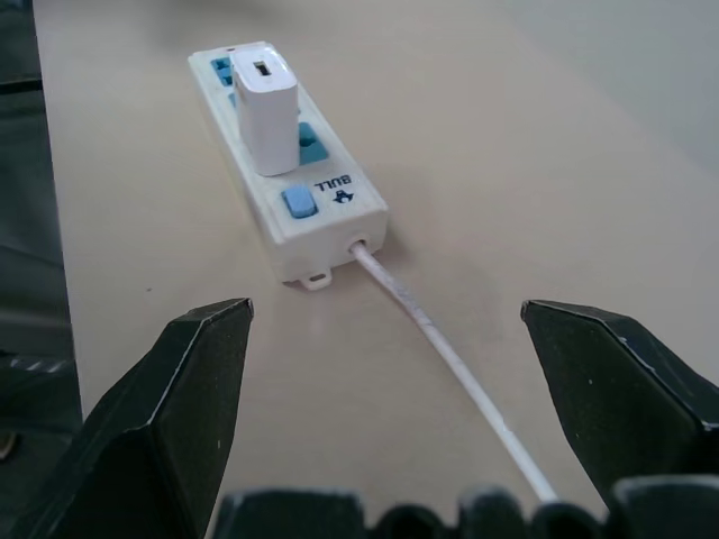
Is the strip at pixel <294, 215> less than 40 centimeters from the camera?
yes
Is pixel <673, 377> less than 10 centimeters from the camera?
yes
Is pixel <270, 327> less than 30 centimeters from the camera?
yes
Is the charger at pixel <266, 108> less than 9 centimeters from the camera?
no
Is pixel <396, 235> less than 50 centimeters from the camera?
yes
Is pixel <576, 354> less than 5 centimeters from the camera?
no
